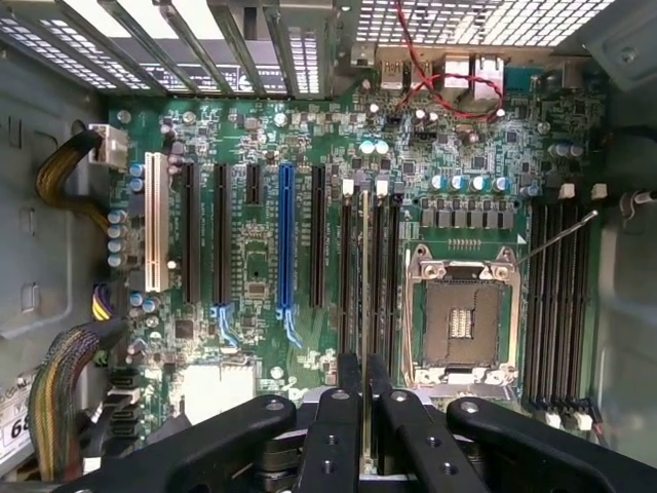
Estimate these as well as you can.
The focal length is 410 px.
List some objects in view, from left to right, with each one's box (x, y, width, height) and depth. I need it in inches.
- multicolored cable bundle: [29, 326, 71, 156], 7.2 in
- multicolored cable bundle: [36, 130, 73, 102], 7.5 in
- multicolored cable bundle: [91, 285, 23, 36], 8.9 in
- green motherboard: [110, 69, 495, 366], 10.3 in

